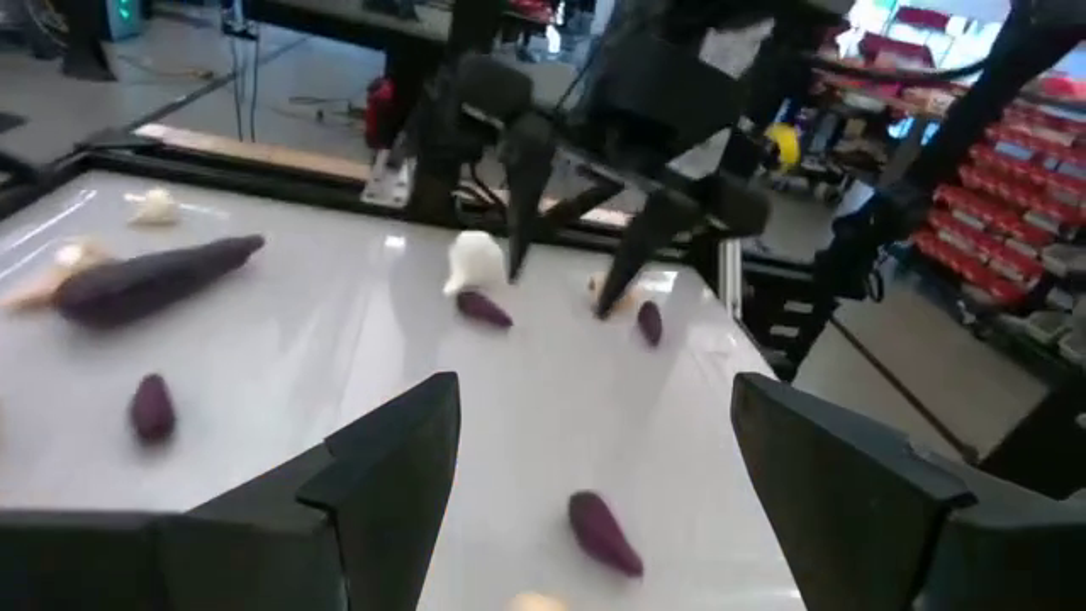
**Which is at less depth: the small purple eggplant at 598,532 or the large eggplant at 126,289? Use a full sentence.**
Checking the small purple eggplant at 598,532 against the large eggplant at 126,289, the one with less depth is the small purple eggplant.

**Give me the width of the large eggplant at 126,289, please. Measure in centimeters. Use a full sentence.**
The physical width of the large eggplant at 126,289 comes out to 4.0 cm.

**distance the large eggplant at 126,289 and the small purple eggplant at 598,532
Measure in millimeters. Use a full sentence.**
The large eggplant at 126,289 and the small purple eggplant at 598,532 are 368 mm apart.

